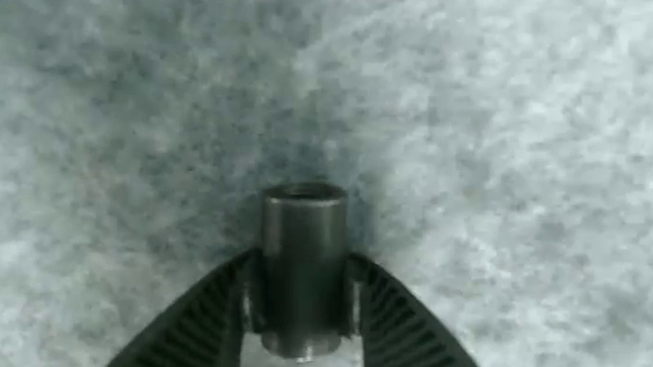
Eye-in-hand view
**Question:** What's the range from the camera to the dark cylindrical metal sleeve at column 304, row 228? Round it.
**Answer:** 10 cm.

